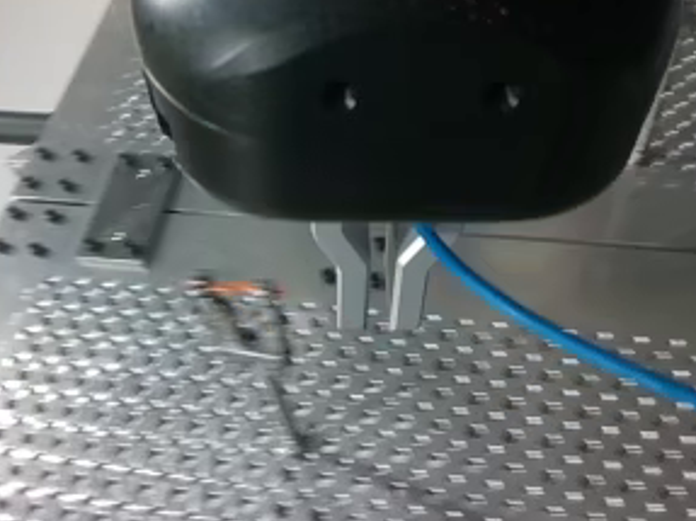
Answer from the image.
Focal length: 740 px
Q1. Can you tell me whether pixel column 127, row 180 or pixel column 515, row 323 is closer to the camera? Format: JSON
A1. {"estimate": "pixel column 515, row 323"}

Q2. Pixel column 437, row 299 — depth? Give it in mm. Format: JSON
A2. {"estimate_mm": 466}

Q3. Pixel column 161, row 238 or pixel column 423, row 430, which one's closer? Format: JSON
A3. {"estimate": "pixel column 423, row 430"}

